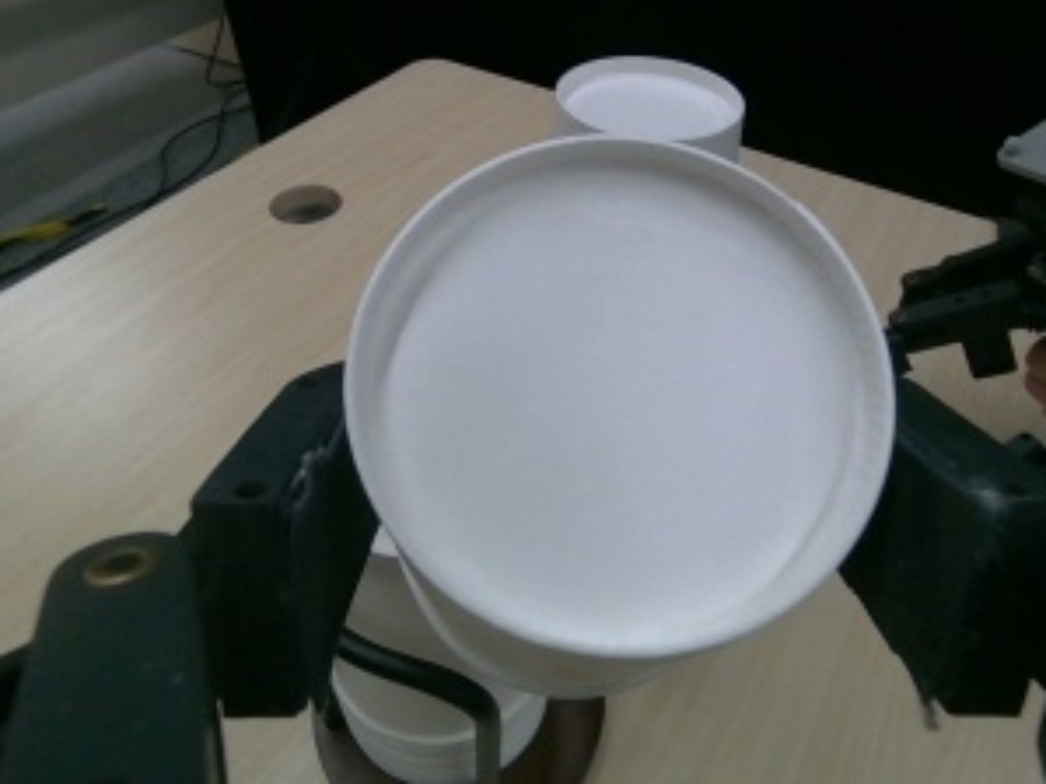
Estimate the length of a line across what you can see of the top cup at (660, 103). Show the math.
Physical size ≈ 5.3 cm
Endpoints: (557, 88), (740, 115)
Apparent size = √((740 - 557)² + (115 - 88)²) = 185 px
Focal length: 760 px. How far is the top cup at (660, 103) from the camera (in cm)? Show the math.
Distance from the camera = focal length · physical size / apparent size = 760 · 5.3 / 185 = 21.8 cm
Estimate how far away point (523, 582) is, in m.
0.07
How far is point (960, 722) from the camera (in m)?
0.29
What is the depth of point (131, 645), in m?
0.06
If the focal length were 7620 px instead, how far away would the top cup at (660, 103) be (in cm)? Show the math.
Distance from the camera = focal length · physical size / apparent size = 7620 · 5.3 / 185 = 218.3 cm
